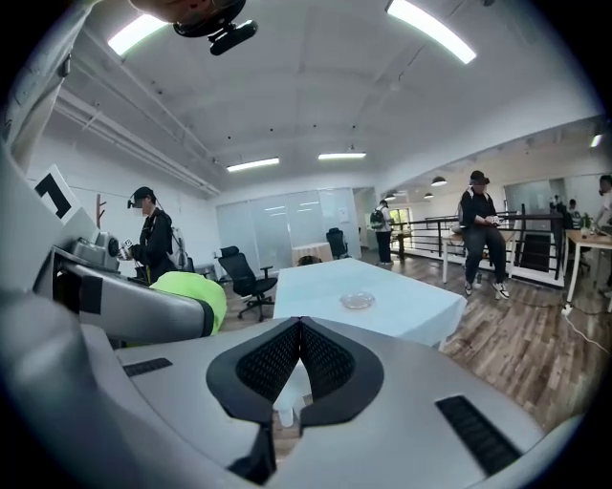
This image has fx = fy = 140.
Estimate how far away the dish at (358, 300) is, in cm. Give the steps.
Real size ~ 15.0 cm
Opposite edges: (340, 300), (374, 300)
Size in the image = 374 - 340 = 34 px
Depth = focal length * real size / size in the image = 140 * 15.0 / 34 = 61.8 cm
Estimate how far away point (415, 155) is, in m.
2.672
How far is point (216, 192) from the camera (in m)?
3.556
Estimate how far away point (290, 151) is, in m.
3.576
